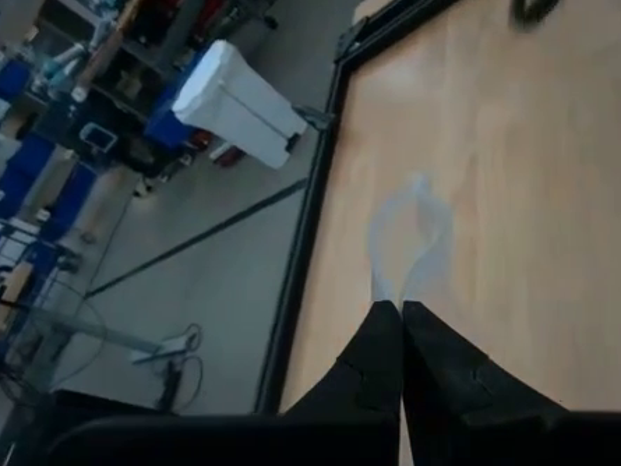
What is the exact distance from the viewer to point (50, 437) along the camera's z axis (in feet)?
5.812

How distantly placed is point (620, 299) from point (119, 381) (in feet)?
10.381

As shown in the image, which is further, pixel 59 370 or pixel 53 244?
pixel 53 244

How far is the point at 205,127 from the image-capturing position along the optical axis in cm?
240.1

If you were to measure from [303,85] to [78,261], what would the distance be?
3.169 m

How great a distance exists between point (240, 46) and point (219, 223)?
2304mm

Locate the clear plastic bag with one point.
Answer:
[408,274]

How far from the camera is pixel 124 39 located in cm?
311.8

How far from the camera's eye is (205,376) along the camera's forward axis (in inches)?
85.48

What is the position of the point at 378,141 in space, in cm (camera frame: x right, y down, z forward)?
(8.1, -10.7, 52.7)

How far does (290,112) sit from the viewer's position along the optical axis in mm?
2580

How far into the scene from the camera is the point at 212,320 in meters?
2.371

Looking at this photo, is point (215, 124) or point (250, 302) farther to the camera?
point (215, 124)

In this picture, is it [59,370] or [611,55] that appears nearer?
[611,55]

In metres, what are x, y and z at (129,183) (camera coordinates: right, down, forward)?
(-1.862, -0.512, 4.926)

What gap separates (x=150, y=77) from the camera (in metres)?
3.573

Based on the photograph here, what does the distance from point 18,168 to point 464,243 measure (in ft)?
16.354

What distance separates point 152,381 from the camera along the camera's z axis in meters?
2.565
